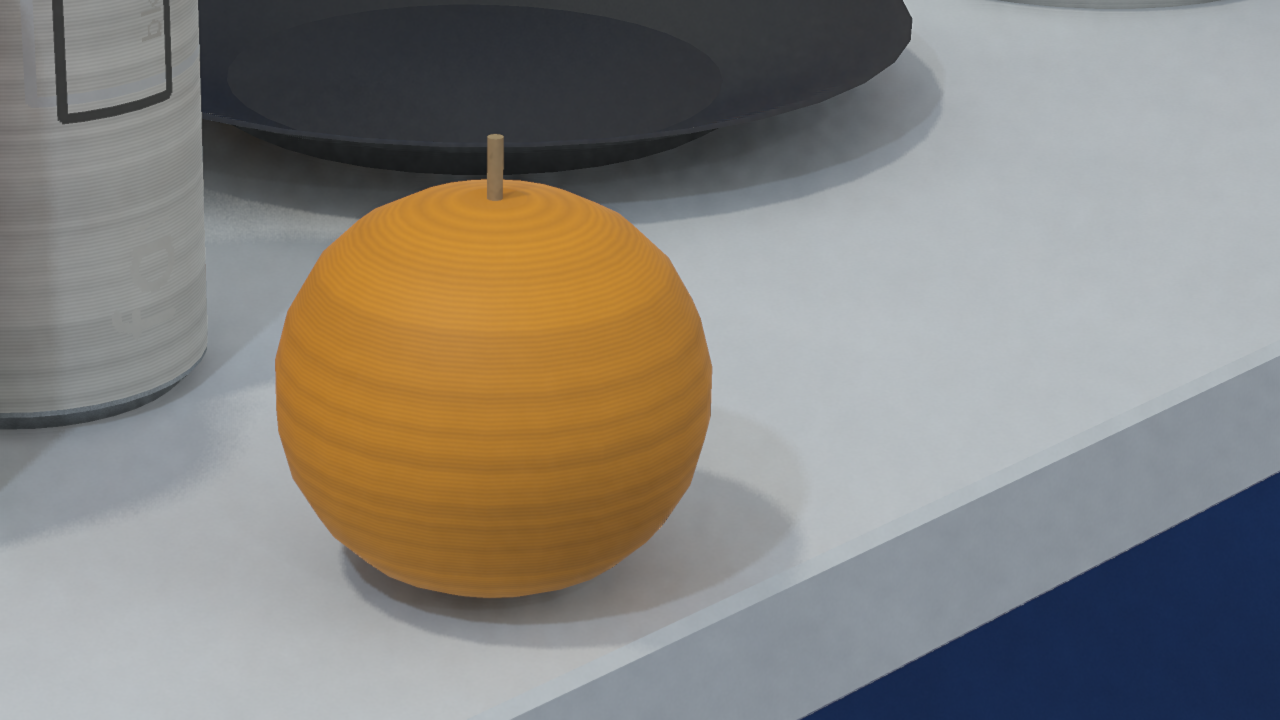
From the camera's point of view, how much farther is the plate @ x=527, y=74 than the point at x=529, y=509 (inches)?
Answer:
~11.0 inches
Say which is more distant from the camera: the point at x=830, y=334 or the point at x=1069, y=72.
Answer:
the point at x=1069, y=72
Give the depth of the point at x=18, y=95 relative to the camera. I need it in inches.
Answer:
~21.9 inches
Please tell me the depth of the point at x=48, y=61 as seen from the camera. I need it in inches.
Answer:
~21.9 inches
